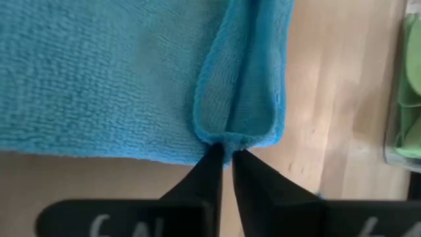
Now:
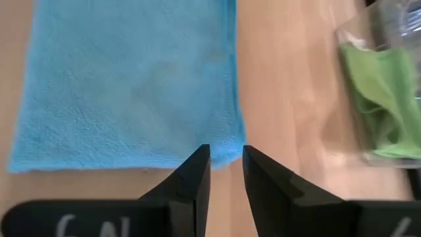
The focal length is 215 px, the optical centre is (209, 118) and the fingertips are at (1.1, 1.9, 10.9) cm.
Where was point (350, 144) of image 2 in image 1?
[376, 138]
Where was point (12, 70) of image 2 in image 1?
out of view
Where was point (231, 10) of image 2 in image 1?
out of view
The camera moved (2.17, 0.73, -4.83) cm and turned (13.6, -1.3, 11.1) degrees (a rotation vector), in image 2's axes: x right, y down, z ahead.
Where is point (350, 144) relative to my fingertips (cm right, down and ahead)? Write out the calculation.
Match in image 1: (376, 138)
Lens distortion: small
Corrected for the turn = (376, 138) rotated by (-13.6, 1.3, -11.1) degrees = (396, 156)
Parallax in x = 396 - 350 = 46 px
Pixels from centre = 396 - 209 = 187 px
Depth = (focal length · move right - pixels from centre · move ahead) / parallax = (215 · 2.17 - 187 · (-4.83)) / 46 = (466.55 - (-903.21)) / 46 = 1369.76 / 46 = 29.8 cm
Right of the camera ≈ 19.8 cm
Down from the camera ≈ 3.6 cm
Offset = (right, down, depth) - fingertips = (19.8, 3.6, 29.8) - (1.1, 1.9, 10.9) = (18.7, 1.7, 18.9) cm
Would the fingertips close on that exact spot? no
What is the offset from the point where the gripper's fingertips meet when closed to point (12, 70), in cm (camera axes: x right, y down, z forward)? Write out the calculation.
Match in image 1: out of view, so can't triangulate
Depth by eye ≈ 12.0 cm
Right of the camera ≈ -11.1 cm
Down from the camera ≈ -2.8 cm
Offset = (right, down, depth) - fingertips = (-11.1, -2.8, 12.0) - (1.1, 1.9, 10.9) = (-12.2, -4.7, 1.1) cm
Would the fingertips close on that exact spot? no
